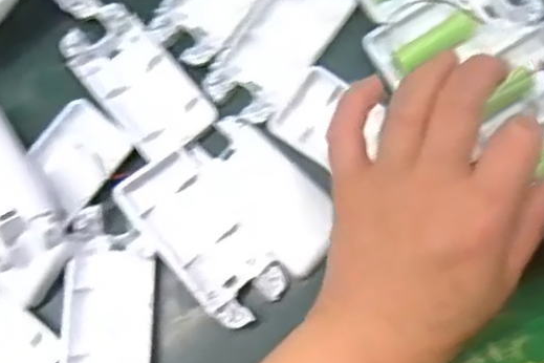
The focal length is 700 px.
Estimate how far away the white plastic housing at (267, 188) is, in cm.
38.2
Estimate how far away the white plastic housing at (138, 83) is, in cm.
39.9
